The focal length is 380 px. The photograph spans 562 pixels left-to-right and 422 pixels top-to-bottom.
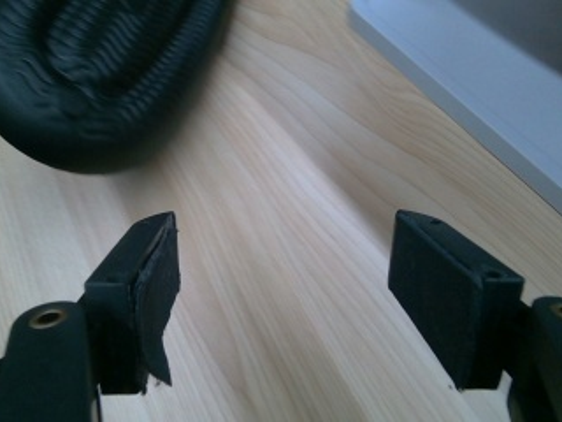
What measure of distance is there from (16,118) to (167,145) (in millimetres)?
80

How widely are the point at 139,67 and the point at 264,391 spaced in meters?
0.157

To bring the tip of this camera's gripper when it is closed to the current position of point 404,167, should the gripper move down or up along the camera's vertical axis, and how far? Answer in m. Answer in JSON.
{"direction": "up", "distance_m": 0.031}

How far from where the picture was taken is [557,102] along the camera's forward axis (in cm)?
21.8

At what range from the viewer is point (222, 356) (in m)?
0.163

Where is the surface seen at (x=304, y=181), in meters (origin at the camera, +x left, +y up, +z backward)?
(-0.012, 0.015, -0.200)

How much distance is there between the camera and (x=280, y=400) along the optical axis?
156mm

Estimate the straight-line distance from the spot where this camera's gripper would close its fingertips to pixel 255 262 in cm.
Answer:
7.1

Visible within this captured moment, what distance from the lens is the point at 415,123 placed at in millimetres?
216

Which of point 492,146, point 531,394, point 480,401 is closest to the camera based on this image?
point 531,394

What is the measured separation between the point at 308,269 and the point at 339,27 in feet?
0.541

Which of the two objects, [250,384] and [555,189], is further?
[555,189]

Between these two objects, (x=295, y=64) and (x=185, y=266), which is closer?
(x=185, y=266)

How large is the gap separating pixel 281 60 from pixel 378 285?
14.8 cm

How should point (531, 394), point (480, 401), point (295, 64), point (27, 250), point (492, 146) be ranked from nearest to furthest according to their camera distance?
point (531, 394)
point (480, 401)
point (27, 250)
point (492, 146)
point (295, 64)

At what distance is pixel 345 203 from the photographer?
195 mm

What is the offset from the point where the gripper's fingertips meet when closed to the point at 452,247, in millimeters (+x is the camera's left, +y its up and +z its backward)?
(-35, 1, 31)

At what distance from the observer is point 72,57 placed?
157 millimetres

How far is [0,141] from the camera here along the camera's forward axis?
8.35 inches

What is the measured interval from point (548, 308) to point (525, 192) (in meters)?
0.152

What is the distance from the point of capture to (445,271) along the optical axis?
80mm

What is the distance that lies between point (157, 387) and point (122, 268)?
0.109 m

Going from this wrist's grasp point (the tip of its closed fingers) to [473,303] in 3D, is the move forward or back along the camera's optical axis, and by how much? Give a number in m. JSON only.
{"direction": "back", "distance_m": 0.040}

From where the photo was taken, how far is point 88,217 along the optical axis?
19.1cm

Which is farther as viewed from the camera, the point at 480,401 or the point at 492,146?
the point at 492,146

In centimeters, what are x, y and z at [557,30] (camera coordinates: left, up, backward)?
(-16.6, 10.9, -24.2)

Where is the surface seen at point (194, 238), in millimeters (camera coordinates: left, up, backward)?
(43, -13, -186)
